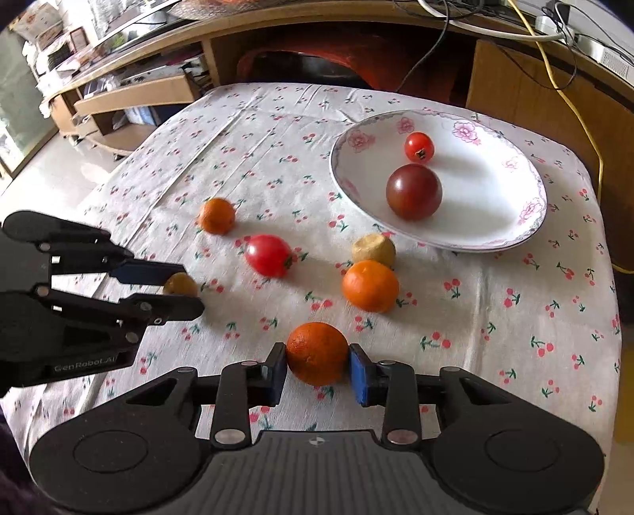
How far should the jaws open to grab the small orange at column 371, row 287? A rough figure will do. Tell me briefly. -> Best guess: 33 mm.
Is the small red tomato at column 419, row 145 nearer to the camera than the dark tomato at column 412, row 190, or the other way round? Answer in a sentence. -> The dark tomato sits closer.
